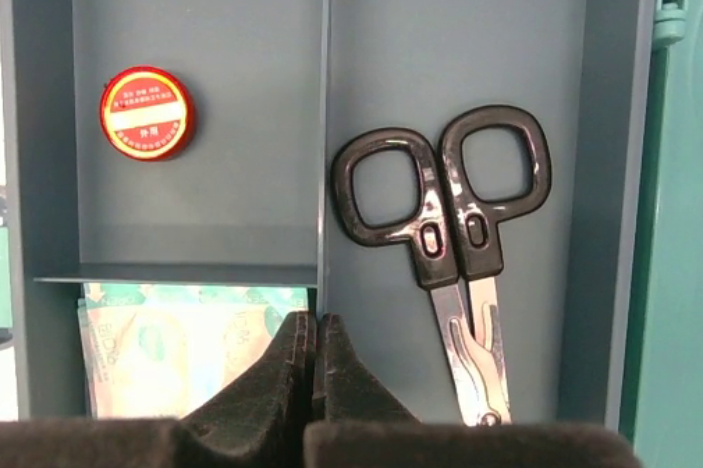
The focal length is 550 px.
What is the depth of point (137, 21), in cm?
15.1
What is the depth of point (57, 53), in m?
0.144
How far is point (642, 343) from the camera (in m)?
0.161
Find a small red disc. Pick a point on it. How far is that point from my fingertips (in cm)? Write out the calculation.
Where the fingertips would meet: at (318, 326), depth ≈ 14.9 cm
Small red disc: at (148, 117), depth ≈ 15.0 cm
Forward = object depth − fingertip depth = 15.0 − 14.9 = 0.1 cm
Right of the fingertips ≈ -4.7 cm
Down from the fingertips ≈ -5.7 cm
Distance = √(forward² + right² + down²) = √(0.1² + (-4.7)² + (-5.7)²) = 7.4 cm
